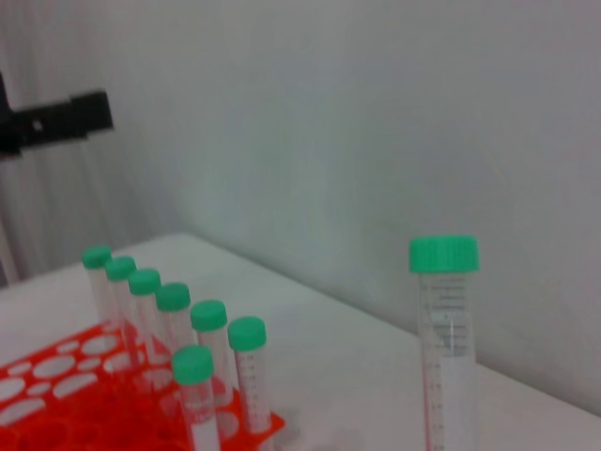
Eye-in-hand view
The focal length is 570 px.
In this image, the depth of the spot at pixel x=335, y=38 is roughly 48.9 centimeters.
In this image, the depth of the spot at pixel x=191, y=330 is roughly 36.1 centimeters.
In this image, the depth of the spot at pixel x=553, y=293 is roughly 41.5 centimeters.
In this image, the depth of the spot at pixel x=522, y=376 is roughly 45.3 centimeters.
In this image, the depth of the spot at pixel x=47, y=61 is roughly 94.3 centimeters.
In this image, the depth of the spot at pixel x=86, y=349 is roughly 42.4 centimeters.
